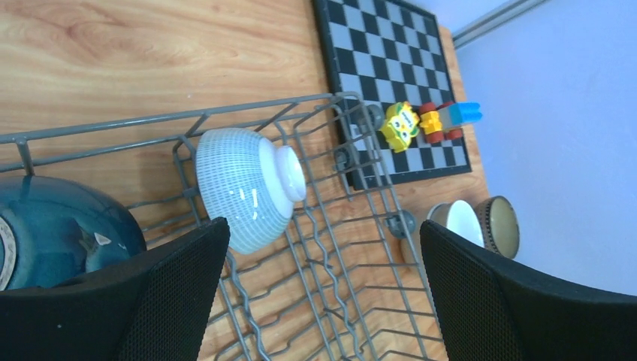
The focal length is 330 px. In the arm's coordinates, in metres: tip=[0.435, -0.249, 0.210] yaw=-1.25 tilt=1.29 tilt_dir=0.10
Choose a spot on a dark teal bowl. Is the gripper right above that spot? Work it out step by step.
Dark teal bowl: pixel (69, 231)
Spot straight below the gripper: (194, 257)
Error right in the picture ~ -0.093 m
Error up in the picture ~ -0.004 m
Picture right, in the arm's axes = (cos(yaw), sin(yaw)) = (cos(-1.25), sin(-1.25)) = (0.315, -0.949)
Picture up, in the arm's axes = (-sin(yaw), cos(yaw)) = (0.949, 0.315)
Move = error right * picture right + error up * picture up = -0.093 * (0.315, -0.949) + (-0.004) * (0.949, 0.315) = (-0.033, 0.087) m
Target = tip + move = (0.435, -0.249) + (-0.033, 0.087) = (0.402, -0.162) m
Distance to move = sqrt((-0.033)**2 + 0.087**2) = 0.093 m
Lined up (within 0.02 m)? 0.093 >= 0.02, so no
